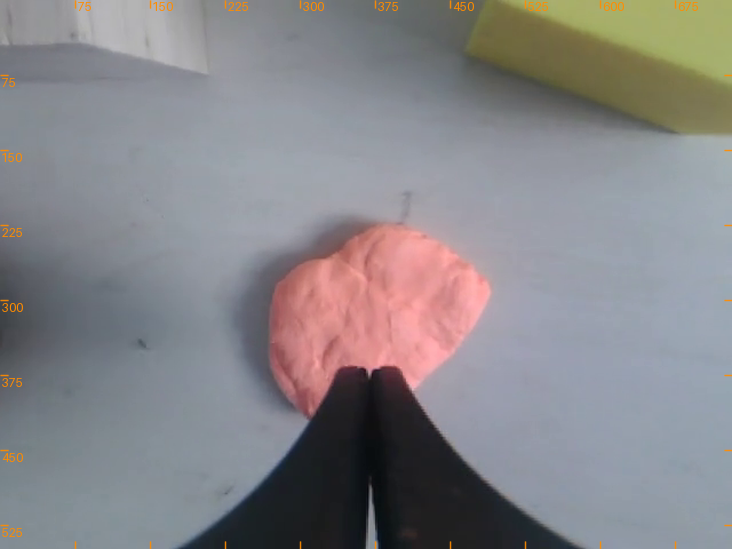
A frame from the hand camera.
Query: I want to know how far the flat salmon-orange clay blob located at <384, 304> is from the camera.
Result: 14.9 centimeters.
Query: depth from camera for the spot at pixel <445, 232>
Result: Roughly 15.3 centimeters.
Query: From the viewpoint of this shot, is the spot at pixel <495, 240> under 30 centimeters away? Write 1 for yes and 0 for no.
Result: 1
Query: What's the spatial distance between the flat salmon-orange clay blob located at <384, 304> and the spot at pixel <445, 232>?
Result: Just about 2.6 centimeters.
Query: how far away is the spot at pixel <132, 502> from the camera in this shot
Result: Looks like 18.1 centimeters.
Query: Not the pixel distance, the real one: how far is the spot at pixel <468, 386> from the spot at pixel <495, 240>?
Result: Around 4.3 centimeters.
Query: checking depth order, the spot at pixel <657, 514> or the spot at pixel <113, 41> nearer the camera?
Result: It looks like the spot at pixel <113, 41> is nearer.
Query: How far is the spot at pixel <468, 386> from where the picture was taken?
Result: About 16.2 centimeters from the camera.
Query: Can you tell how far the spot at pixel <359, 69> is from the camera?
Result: Close to 14.8 centimeters.
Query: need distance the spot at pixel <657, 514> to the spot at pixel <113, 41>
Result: About 18.4 centimeters, straight-line.
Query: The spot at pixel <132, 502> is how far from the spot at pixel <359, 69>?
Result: Best guess: 15.1 centimeters.
